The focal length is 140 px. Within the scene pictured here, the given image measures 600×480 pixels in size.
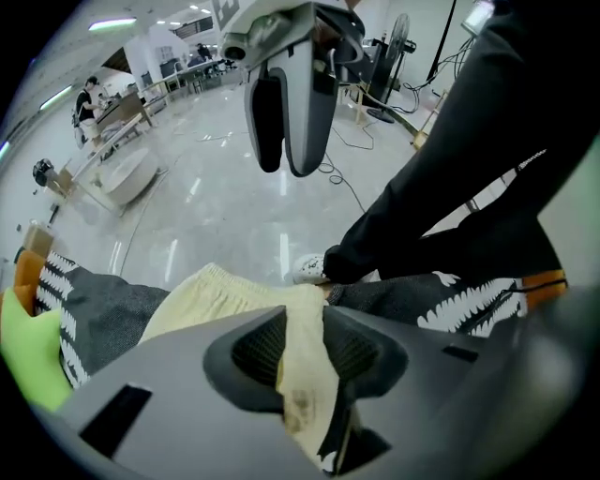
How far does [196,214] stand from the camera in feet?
1.96

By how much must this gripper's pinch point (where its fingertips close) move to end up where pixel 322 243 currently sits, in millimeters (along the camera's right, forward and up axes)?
(73, 469, 36)

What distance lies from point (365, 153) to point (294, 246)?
0.91 m

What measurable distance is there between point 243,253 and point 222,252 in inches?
3.55

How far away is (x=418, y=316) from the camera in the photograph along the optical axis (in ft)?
0.40

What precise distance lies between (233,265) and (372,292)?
504 mm

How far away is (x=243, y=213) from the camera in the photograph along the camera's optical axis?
2.019 feet

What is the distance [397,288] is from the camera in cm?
15.1

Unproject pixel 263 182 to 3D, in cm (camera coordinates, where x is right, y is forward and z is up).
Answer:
(-20.3, 70.3, 30.0)

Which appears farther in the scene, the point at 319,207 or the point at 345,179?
the point at 345,179

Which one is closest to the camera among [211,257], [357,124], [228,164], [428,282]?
[428,282]

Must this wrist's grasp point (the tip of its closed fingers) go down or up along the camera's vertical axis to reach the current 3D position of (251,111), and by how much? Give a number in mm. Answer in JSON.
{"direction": "up", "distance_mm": 180}

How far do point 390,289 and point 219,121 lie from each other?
174.6cm

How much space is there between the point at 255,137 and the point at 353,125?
5.053ft

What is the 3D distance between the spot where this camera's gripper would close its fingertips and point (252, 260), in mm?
465

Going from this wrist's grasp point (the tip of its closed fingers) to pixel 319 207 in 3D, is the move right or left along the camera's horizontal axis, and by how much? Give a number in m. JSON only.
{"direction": "right", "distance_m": 0.071}

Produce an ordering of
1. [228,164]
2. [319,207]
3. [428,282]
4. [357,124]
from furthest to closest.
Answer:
1. [357,124]
2. [228,164]
3. [319,207]
4. [428,282]

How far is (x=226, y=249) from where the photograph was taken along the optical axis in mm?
537

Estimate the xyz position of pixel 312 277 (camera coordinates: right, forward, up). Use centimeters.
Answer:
(3.3, 44.9, -12.7)

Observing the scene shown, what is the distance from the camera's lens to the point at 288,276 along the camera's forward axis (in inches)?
20.12

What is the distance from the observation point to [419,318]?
4.78 inches

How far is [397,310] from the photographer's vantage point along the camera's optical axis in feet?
0.43

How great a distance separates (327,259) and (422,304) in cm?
30.7

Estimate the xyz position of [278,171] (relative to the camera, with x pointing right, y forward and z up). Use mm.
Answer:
(-132, 745, 383)

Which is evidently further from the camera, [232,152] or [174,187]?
[232,152]

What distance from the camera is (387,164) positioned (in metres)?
0.89
